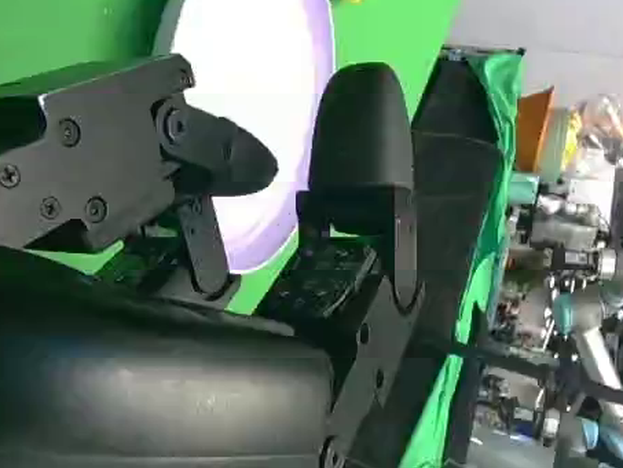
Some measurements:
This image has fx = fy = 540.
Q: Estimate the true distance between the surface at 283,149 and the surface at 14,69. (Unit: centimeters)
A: The 3D distance between the surface at 283,149 and the surface at 14,69 comes to 21.7 cm.
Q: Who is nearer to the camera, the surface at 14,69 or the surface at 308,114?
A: In this photo, of the surface at 14,69 and the surface at 308,114, the one closer to the camera is the surface at 14,69.
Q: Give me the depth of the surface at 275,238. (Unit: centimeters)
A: The depth at the surface at 275,238 is 37.6 cm.
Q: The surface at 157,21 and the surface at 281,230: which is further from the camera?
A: As for the surface at 157,21 and the surface at 281,230, the farther away is the surface at 281,230.
